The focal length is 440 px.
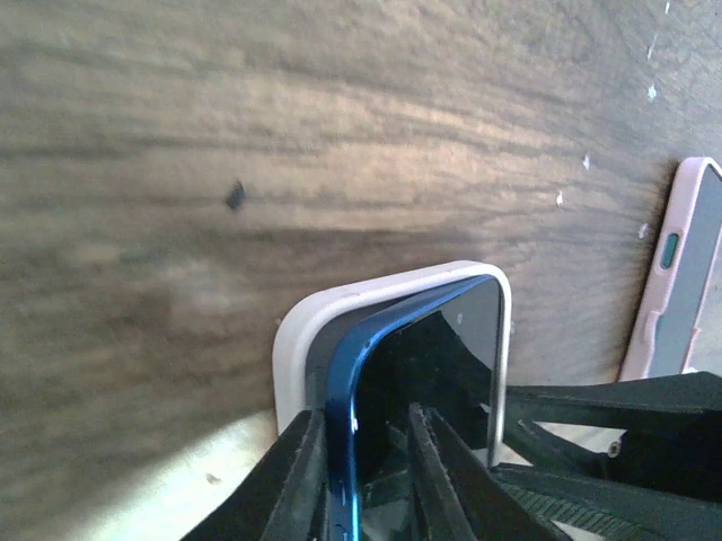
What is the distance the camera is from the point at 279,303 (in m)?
0.100

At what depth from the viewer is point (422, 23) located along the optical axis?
0.111 meters

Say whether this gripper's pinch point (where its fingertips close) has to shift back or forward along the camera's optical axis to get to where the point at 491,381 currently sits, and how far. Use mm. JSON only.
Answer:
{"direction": "forward", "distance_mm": 36}

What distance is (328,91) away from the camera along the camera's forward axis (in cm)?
9.8

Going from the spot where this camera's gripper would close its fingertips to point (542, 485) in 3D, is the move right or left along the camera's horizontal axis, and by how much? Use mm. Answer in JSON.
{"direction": "right", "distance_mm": 48}

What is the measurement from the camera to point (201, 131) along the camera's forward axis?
8.3cm

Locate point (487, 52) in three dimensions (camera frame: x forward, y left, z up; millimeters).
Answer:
(128, -36, 65)

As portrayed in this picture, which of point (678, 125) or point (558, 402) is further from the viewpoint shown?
point (678, 125)

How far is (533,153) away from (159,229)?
0.123 meters

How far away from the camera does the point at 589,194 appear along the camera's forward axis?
18.2 centimetres

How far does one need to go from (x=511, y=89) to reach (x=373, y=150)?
0.194 ft

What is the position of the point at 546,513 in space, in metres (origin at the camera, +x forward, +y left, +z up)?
(0.122, -0.050, -0.067)

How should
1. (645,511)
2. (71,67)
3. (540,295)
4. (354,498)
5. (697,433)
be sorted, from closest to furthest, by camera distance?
1. (71,67)
2. (354,498)
3. (645,511)
4. (697,433)
5. (540,295)

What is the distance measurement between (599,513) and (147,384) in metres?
0.114

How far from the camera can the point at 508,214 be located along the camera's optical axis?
14.9 cm

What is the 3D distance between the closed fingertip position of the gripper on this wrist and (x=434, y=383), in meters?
0.021

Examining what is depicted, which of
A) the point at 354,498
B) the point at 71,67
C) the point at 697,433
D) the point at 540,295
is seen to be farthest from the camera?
the point at 540,295

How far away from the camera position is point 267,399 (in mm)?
103

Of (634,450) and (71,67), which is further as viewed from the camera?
(634,450)

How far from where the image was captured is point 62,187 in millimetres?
71

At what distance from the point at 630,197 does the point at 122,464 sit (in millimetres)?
225

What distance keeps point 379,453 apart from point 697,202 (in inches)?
8.99

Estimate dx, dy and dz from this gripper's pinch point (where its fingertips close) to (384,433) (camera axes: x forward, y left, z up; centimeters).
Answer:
(0.0, -0.3, 0.0)

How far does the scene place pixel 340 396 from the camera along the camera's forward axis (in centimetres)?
8.7

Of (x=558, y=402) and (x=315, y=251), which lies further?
(x=558, y=402)

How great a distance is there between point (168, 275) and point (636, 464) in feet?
0.532

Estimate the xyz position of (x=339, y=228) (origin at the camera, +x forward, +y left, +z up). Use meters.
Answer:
(0.106, 0.006, 0.011)
